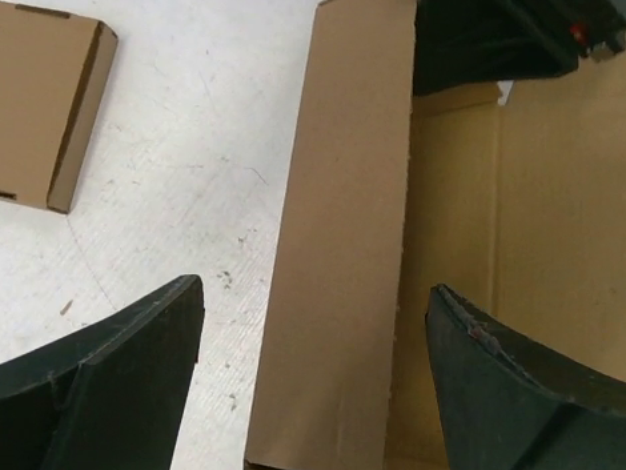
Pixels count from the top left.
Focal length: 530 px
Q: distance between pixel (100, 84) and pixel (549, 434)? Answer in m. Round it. ~0.37 meters
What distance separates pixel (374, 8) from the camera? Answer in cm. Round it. I'd estimate 19 centimeters.
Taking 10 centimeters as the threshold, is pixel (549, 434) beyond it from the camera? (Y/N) N
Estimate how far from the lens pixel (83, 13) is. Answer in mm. Roughly 380 millimeters from the viewpoint.
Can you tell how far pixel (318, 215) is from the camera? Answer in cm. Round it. The depth is 18 centimeters.
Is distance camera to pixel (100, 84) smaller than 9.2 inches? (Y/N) N
